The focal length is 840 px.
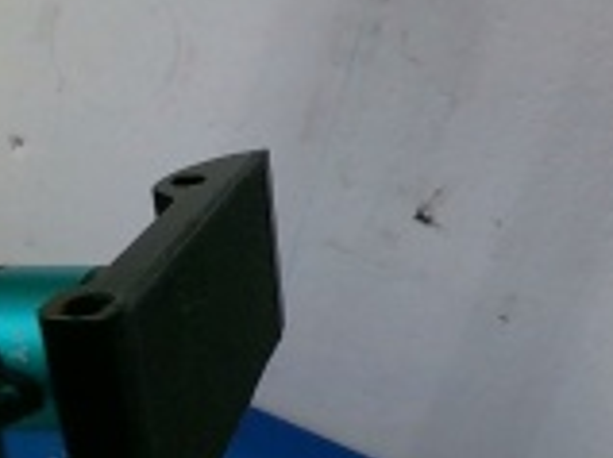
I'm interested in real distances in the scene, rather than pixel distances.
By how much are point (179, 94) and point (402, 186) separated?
0.286 ft

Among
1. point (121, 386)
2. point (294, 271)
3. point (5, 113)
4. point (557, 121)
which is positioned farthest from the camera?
point (5, 113)

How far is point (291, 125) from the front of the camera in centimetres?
29.5

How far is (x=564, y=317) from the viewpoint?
10.48 inches

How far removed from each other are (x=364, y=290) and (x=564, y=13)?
0.12 metres

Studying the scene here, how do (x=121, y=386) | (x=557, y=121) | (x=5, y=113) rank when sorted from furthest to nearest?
(x=5, y=113)
(x=557, y=121)
(x=121, y=386)

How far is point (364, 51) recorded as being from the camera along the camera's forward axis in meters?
0.28

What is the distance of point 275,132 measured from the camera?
29.8cm

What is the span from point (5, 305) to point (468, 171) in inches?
8.09

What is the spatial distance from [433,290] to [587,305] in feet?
0.17

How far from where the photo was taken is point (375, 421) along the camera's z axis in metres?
0.29

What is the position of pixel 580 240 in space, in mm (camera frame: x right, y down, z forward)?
(88, 4, 261)

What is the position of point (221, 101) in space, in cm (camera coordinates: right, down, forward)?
(-2.8, -4.5, 30.4)

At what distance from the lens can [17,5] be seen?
331 millimetres

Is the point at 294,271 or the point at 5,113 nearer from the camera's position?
the point at 294,271

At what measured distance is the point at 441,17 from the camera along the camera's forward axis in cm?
27.1

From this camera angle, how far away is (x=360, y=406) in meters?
0.30

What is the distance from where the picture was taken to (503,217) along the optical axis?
27.0 cm

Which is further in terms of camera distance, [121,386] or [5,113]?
[5,113]

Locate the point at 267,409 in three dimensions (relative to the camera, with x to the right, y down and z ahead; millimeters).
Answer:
(-12, 64, 311)

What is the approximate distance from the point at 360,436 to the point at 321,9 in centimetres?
14.8

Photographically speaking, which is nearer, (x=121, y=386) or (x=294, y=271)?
(x=121, y=386)

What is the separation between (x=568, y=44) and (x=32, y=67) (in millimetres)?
195
